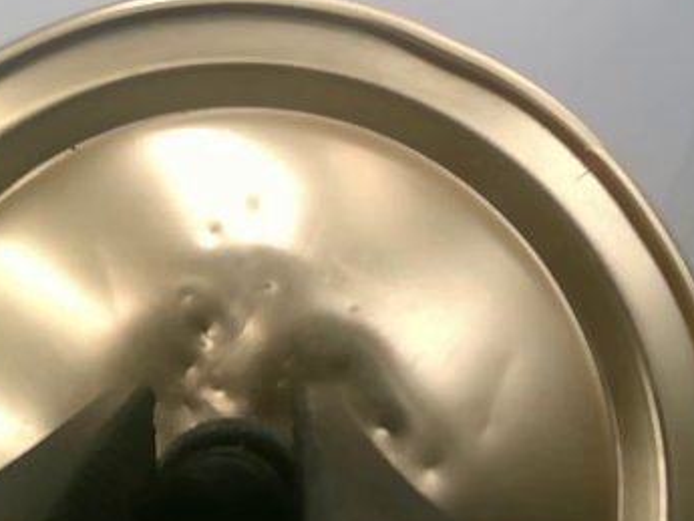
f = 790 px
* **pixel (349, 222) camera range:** 5.6 inches
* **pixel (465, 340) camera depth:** 5.5 inches
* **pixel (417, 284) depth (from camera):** 5.6 inches
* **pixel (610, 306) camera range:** 5.4 inches
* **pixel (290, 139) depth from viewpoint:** 5.6 inches
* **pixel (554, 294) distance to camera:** 5.6 inches
